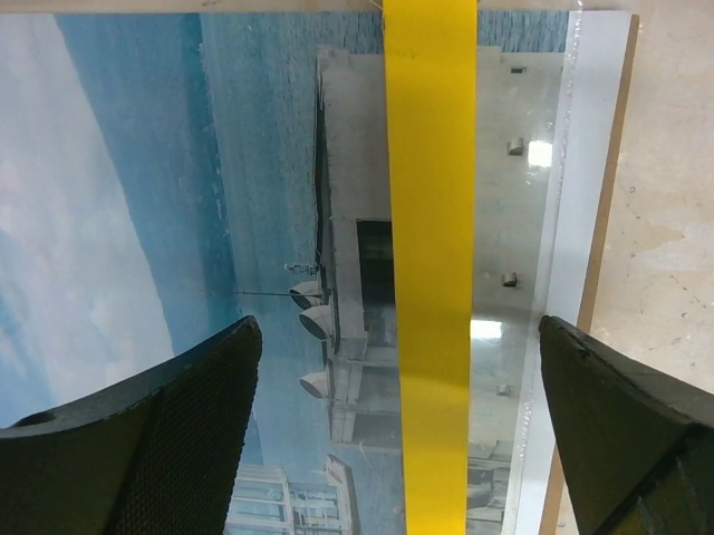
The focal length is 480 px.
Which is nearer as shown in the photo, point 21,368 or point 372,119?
point 372,119

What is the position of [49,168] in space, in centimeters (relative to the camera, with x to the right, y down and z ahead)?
(-9.4, -3.0, 15.5)

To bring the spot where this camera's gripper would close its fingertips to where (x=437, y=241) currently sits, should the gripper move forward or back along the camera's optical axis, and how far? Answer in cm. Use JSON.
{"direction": "back", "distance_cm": 3.4}

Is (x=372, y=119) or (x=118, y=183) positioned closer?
(x=372, y=119)

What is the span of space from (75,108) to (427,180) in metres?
0.11

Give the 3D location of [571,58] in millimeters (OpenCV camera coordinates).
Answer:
(55, -54, 119)

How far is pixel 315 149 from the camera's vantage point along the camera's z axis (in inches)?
5.39

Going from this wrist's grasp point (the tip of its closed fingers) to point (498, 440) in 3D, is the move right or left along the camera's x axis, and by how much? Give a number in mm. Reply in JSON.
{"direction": "right", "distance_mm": 37}

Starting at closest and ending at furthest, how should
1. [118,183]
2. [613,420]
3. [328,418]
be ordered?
[613,420], [118,183], [328,418]

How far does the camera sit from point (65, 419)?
7.7 centimetres

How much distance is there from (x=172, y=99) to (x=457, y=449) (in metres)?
0.13

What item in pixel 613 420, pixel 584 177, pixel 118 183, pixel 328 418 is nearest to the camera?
pixel 613 420

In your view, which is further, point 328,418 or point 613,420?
point 328,418

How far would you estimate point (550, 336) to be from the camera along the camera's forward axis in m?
0.13

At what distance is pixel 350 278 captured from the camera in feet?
0.49

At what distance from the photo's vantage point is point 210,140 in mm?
141

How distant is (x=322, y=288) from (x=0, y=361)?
135 mm

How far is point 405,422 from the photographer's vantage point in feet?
0.45

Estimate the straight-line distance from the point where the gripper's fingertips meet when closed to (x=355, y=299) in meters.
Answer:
0.02

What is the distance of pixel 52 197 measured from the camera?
15.9cm

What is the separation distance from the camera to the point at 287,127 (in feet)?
0.45

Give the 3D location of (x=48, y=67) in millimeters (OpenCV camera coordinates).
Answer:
(-86, -56, 143)

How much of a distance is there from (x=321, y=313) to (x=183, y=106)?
2.86 inches

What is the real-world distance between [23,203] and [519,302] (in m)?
0.16

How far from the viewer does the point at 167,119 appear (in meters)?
0.14

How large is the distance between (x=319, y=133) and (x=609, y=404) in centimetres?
9.9

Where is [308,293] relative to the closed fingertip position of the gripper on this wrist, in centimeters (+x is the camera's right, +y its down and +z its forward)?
(-2.9, -1.1, 0.6)
